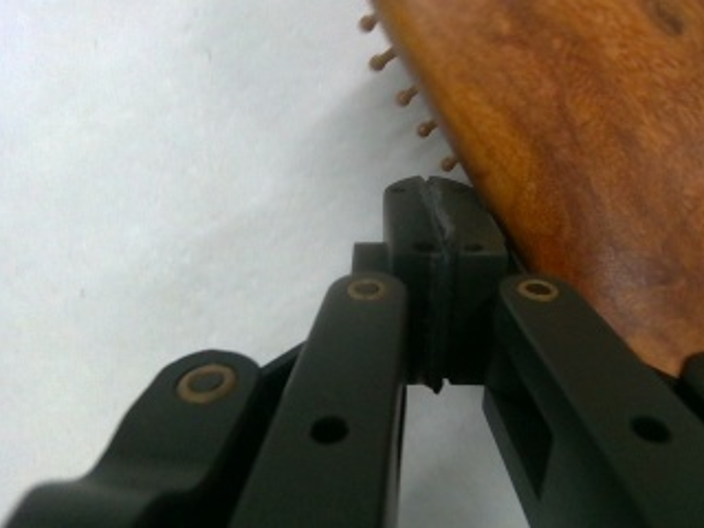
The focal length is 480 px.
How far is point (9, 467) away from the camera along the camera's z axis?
0.423 ft

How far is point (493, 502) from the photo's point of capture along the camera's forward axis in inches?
4.68

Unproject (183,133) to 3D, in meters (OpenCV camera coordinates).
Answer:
(-0.042, -0.033, 0.125)

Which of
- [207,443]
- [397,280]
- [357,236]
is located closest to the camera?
[207,443]

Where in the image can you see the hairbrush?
[641, 166]

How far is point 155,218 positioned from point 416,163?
0.068 metres

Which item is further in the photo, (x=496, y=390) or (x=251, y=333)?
(x=251, y=333)

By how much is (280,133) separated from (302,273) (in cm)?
3.6

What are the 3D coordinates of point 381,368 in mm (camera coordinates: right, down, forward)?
(4, 14, 64)

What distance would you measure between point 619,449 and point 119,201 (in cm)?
12.3

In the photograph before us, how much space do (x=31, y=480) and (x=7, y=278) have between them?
5.2 centimetres

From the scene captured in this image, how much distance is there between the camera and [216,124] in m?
0.125

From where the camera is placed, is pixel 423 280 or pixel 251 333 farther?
pixel 251 333

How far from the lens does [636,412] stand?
0.054 metres

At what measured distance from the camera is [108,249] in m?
0.127

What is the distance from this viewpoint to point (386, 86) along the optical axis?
12.1cm

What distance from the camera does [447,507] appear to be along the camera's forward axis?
12.0 cm

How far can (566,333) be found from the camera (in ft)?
0.223
